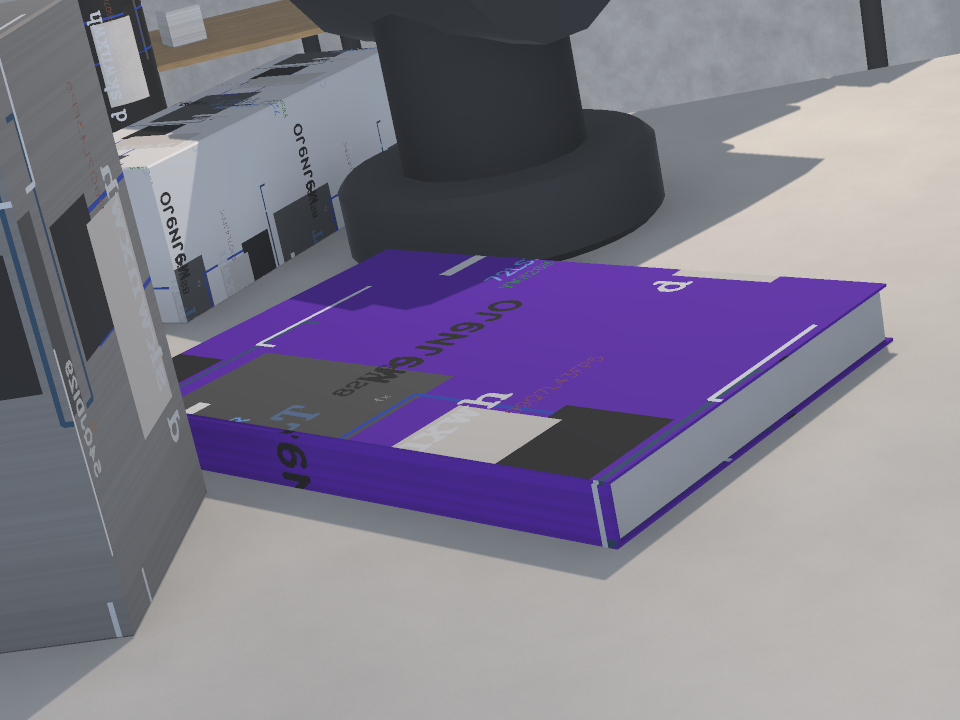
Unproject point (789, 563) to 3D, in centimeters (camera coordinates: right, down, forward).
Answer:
(8.2, 5.4, 49.9)

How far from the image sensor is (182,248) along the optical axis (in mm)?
796

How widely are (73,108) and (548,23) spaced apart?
270 millimetres

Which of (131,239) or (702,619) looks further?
(131,239)

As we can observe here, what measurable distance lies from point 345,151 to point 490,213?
0.486 ft

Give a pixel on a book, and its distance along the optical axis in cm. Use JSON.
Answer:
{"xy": [521, 385], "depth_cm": 60.1}

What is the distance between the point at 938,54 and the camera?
11.694 feet

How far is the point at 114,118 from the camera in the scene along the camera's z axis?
0.955 m

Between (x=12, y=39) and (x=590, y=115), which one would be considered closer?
(x=12, y=39)

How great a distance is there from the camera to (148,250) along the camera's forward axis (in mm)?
794

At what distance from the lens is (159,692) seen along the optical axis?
0.499 metres

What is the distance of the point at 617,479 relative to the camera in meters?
0.526

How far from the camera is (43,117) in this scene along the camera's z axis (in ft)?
1.711

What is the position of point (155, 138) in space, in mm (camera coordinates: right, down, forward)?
(-142, -97, 827)

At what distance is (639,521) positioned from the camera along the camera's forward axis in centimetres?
53.6

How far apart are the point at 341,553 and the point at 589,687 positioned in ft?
0.400

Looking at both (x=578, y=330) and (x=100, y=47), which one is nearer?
(x=578, y=330)

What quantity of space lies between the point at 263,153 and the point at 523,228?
0.456 ft
